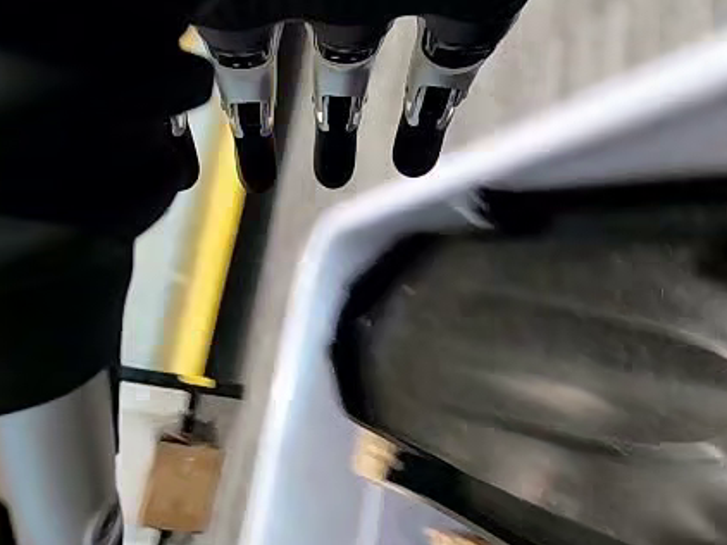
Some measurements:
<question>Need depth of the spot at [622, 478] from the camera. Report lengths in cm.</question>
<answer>26.7 cm</answer>
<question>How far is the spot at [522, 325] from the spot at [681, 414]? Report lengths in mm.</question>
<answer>80 mm</answer>
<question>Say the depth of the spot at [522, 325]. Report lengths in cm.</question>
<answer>30.6 cm</answer>
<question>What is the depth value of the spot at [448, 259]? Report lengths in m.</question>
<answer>0.345 m</answer>
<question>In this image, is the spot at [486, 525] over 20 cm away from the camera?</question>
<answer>Yes</answer>
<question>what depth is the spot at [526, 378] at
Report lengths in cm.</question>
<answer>30.1 cm</answer>
